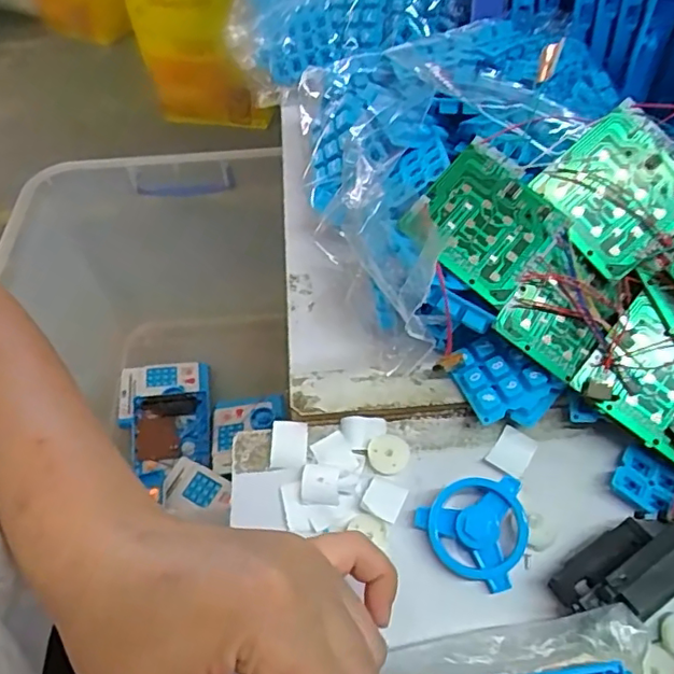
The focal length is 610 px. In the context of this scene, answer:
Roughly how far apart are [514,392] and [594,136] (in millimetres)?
150

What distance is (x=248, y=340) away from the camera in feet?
4.09

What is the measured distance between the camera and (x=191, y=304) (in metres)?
1.25

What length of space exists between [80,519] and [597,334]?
0.27 m

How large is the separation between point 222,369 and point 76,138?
966 millimetres

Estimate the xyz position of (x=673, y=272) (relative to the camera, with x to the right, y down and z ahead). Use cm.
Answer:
(17.6, -3.4, 32.0)

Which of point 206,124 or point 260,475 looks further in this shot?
point 206,124

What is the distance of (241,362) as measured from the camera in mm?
1250

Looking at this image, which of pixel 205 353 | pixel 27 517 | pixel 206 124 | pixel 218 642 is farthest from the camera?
pixel 206 124

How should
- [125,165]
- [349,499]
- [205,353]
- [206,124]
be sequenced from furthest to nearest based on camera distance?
[206,124] → [205,353] → [125,165] → [349,499]

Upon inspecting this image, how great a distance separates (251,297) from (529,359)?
3.109 feet

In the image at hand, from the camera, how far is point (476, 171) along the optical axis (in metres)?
0.34

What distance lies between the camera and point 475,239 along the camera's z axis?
1.080ft

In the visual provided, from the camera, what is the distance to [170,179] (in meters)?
1.01

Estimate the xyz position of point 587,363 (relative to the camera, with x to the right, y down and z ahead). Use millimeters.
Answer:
(135, 14, 329)

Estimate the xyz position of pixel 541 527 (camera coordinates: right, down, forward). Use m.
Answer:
(0.105, 0.098, 0.314)

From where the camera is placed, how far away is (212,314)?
125.2 cm

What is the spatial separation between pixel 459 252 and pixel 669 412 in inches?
5.42

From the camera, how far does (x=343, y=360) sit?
14.68 inches

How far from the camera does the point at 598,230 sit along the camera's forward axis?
336 millimetres

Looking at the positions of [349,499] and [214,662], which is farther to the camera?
[349,499]

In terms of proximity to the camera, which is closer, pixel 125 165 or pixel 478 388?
pixel 478 388

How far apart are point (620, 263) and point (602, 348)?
1.90 inches
